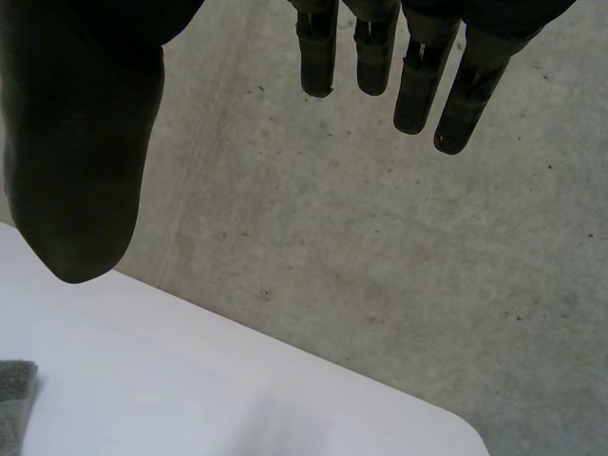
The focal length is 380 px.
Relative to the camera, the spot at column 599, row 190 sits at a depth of 0.604 m.
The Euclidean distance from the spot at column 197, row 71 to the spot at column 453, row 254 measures 0.559 m.
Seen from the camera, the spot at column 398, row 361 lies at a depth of 0.692 m.
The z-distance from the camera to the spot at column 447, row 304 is 0.665 m.
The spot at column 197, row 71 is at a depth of 0.670 m.
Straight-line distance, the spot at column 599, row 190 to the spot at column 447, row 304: 0.306 m.
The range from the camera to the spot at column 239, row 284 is 0.714 m.
